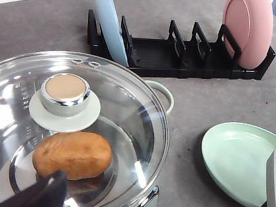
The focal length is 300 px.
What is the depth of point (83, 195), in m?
0.404
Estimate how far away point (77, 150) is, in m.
0.367
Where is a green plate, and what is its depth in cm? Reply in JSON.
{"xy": [237, 161], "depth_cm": 54.8}
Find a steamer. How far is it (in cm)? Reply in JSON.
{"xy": [63, 158], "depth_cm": 36.1}
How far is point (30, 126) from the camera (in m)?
0.423
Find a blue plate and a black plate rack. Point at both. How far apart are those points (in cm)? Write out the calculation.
Blue plate: at (107, 11), depth ≈ 50.7 cm
Black plate rack: at (176, 58), depth ≈ 69.8 cm
Difference across the image ≈ 12.6 cm
Depth difference = 69.8 − 50.7 = 19.1 cm
Distance = √(difference across the image² + depth difference²) = √(12.6² + 19.1²) = 22.9 cm
